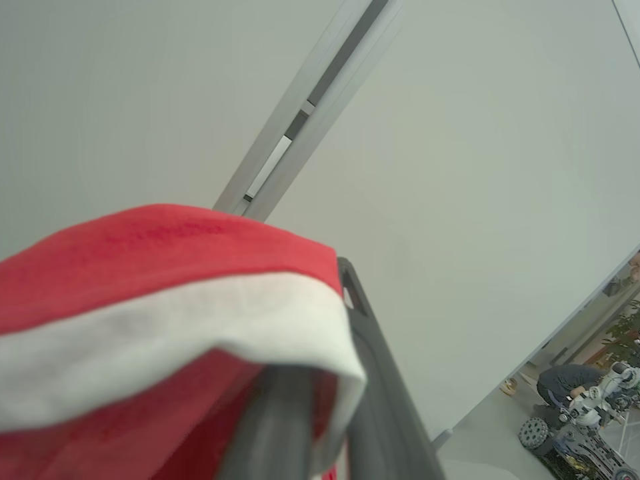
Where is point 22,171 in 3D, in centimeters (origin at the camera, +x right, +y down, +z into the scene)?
(-40.4, -9.4, 42.6)

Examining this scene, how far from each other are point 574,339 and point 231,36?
463.1 centimetres

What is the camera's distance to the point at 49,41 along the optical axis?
1.221 feet

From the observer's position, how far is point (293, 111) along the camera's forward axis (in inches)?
19.57

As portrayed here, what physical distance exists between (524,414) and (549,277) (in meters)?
2.306

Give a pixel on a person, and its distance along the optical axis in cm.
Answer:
(564, 383), 222.6 cm

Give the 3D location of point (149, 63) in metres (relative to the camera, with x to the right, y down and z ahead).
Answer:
(-0.221, -0.229, 0.413)

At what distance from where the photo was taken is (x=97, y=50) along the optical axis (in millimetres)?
391

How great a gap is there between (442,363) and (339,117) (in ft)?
2.337

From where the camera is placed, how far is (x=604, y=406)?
1853 mm

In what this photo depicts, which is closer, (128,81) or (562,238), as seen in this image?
(128,81)

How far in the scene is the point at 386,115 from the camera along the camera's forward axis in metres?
0.533

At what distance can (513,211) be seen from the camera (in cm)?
70.5

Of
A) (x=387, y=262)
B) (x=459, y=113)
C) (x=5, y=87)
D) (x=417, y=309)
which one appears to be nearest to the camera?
(x=5, y=87)

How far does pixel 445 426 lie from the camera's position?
104.9 centimetres

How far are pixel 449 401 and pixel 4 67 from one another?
121.1cm

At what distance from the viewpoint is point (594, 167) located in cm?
71.0

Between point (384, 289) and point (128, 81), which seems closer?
point (128, 81)
